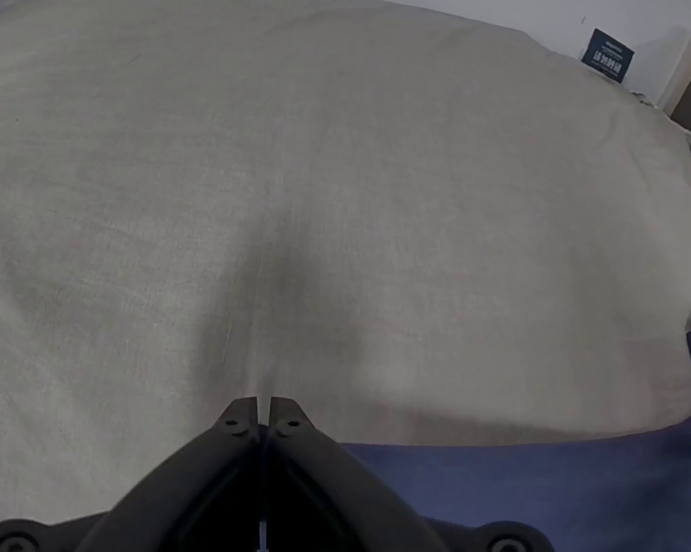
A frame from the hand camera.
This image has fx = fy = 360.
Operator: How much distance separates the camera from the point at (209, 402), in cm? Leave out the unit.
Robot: 16.8
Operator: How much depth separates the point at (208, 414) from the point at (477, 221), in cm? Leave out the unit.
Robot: 11.4
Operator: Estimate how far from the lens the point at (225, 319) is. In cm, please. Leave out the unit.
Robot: 19.2
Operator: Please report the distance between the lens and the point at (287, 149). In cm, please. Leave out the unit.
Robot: 27.1
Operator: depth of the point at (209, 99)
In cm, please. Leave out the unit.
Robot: 28.8
